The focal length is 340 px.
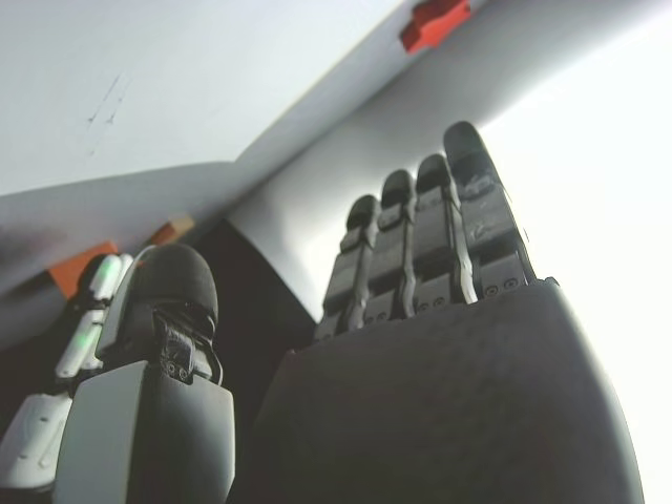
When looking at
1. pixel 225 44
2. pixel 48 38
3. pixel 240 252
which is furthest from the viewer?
pixel 240 252

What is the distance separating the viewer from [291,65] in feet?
0.73

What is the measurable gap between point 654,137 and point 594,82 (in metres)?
0.08

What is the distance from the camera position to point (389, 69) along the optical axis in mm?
353

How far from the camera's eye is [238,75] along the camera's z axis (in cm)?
19.9

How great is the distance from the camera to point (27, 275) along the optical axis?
12.32 inches

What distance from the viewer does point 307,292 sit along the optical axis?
0.53 m

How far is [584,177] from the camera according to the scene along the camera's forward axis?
367 mm

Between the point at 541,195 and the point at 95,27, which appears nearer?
the point at 95,27

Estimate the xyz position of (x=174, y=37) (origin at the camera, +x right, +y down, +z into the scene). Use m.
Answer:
(-0.078, -0.097, 0.144)

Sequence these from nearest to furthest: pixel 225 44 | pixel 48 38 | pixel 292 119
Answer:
pixel 48 38, pixel 225 44, pixel 292 119

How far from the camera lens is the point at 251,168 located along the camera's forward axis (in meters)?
0.40

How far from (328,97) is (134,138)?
181 millimetres

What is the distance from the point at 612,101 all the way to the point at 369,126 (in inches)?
9.92

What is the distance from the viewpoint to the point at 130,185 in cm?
26.1

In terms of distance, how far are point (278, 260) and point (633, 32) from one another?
47.9 centimetres

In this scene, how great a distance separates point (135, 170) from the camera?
0.23 metres

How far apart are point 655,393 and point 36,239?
25.70 inches

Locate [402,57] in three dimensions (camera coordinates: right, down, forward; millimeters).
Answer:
(43, -208, 340)

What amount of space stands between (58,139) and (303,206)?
13.26 inches

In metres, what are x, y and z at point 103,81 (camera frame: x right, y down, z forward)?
(-0.108, -0.079, 0.143)

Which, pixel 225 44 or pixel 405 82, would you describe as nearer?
pixel 225 44
